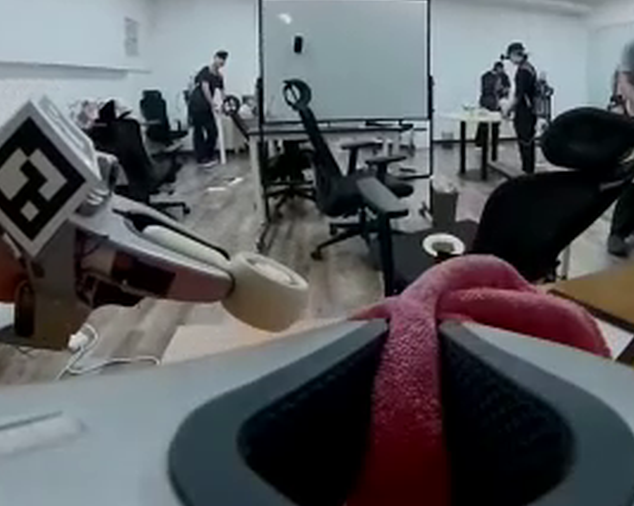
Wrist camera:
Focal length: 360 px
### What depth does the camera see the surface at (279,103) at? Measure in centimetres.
241.1 centimetres.

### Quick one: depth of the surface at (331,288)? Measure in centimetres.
210.6 centimetres.

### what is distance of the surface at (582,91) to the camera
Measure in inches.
182.9 inches.

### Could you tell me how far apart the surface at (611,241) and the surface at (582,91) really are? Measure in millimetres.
4661 millimetres.

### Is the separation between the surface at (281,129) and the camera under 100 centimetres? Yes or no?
No.

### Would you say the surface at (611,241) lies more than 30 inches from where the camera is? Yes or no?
Yes.

